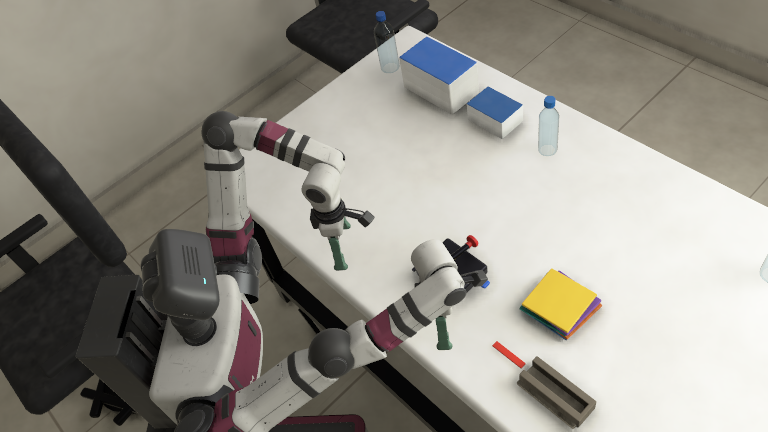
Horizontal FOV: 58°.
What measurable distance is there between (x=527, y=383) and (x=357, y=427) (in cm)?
75.0

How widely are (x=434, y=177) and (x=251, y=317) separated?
2.525 ft

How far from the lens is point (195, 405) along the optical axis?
1.273m

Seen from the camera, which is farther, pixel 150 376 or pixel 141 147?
pixel 141 147

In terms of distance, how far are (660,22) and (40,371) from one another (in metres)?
2.979

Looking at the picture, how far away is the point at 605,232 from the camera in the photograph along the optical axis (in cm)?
181.5

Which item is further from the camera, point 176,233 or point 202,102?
point 202,102

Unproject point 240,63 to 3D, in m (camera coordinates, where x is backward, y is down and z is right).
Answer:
(-3.333, -0.737, -0.694)

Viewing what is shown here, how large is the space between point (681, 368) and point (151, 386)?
1.142 meters

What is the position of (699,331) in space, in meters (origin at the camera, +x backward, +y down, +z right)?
(-1.607, 0.269, 0.735)

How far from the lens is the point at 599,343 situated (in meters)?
1.627

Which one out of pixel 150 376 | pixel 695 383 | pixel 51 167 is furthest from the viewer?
pixel 51 167

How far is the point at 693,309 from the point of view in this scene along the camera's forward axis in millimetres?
1643

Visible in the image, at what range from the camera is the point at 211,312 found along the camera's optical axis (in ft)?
3.879

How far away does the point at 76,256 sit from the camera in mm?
2306

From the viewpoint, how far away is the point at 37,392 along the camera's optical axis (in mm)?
2008

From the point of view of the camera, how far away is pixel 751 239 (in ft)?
5.692

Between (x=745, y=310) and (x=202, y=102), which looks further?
(x=202, y=102)

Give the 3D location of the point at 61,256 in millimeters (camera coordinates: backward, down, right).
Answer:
(-2317, 136, -1084)

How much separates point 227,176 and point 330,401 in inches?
50.01

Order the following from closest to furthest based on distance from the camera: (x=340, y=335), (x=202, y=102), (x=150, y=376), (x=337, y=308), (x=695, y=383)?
1. (x=340, y=335)
2. (x=150, y=376)
3. (x=695, y=383)
4. (x=337, y=308)
5. (x=202, y=102)

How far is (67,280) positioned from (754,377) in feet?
6.537

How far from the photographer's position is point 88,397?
2.536 meters
